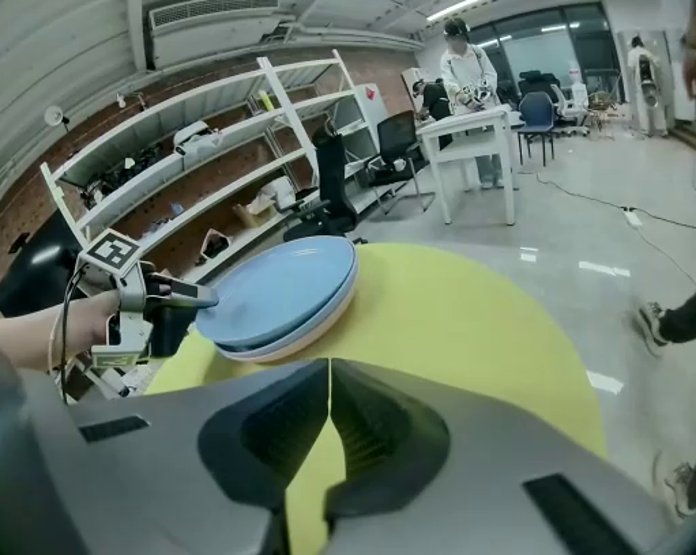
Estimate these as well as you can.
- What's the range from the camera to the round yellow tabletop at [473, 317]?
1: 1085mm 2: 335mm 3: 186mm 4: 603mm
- 3
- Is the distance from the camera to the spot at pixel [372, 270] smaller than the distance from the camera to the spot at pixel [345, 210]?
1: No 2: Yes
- 2
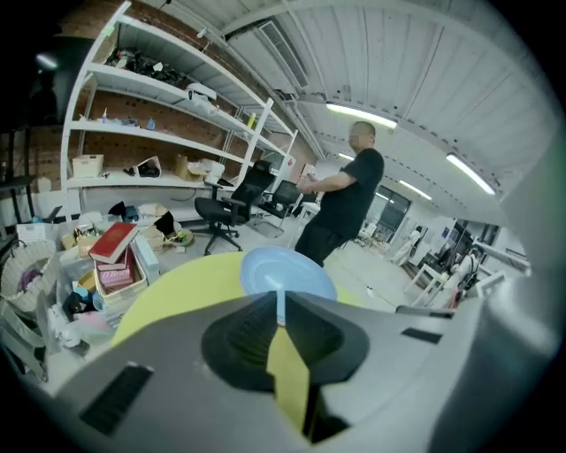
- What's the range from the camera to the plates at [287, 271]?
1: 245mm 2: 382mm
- 2
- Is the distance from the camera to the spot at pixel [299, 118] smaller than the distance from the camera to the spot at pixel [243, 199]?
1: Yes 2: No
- 2
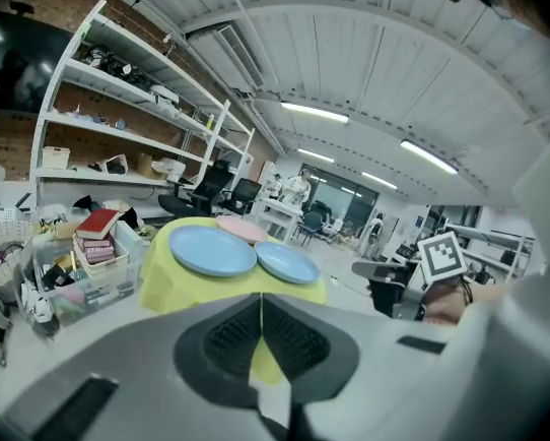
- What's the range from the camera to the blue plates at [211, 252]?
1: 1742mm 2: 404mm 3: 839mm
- 2
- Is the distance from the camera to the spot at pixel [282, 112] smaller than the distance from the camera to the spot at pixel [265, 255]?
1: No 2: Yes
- 1
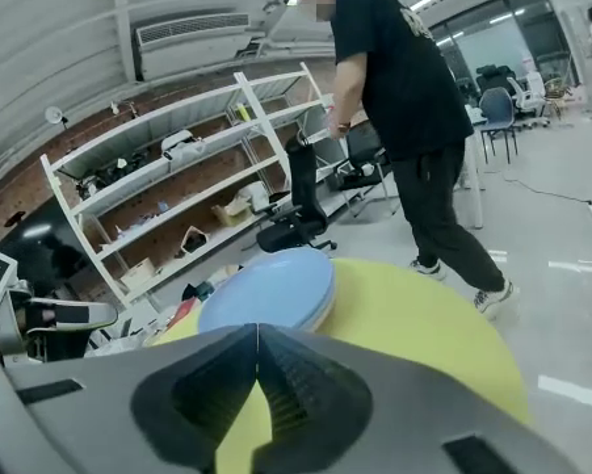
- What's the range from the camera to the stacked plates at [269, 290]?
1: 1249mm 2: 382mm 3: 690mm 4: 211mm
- 2
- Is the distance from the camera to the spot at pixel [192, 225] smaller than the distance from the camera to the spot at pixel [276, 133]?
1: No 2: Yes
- 2
